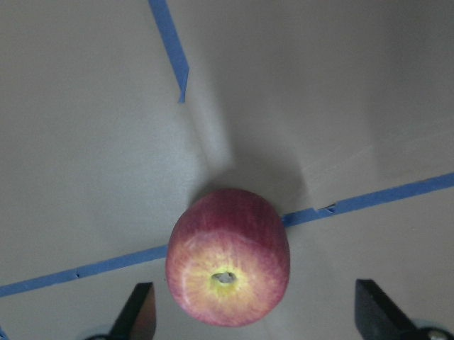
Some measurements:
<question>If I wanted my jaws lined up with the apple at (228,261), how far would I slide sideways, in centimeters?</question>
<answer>1.2 cm to the left</answer>
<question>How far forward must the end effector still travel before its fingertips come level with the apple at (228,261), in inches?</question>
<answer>roughly 0.6 in</answer>
